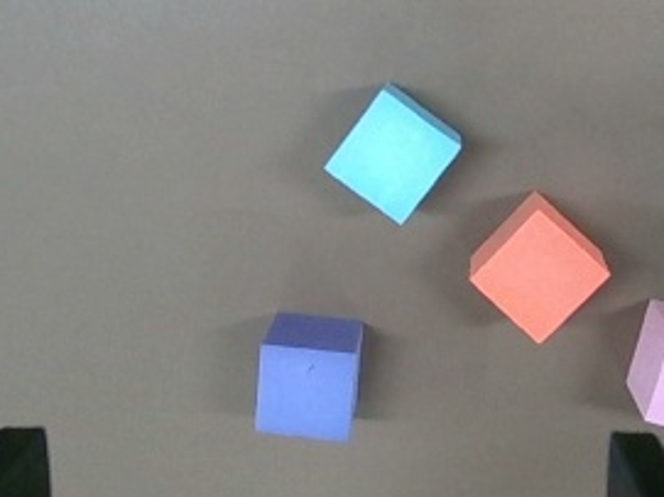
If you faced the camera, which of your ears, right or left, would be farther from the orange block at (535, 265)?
right
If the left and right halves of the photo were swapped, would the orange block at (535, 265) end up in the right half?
no
